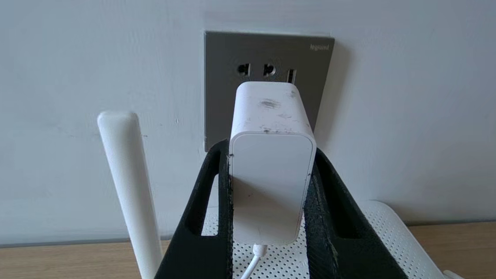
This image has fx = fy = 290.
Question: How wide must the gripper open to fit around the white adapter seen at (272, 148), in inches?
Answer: 1.1 in

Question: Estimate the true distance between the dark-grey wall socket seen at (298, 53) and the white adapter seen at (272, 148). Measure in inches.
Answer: 4.8 in

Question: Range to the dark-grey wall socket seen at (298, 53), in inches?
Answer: 7.5 in

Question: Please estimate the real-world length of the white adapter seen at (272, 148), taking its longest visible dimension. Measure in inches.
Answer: 2.7 in

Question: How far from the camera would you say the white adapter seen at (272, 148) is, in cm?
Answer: 9.3 cm

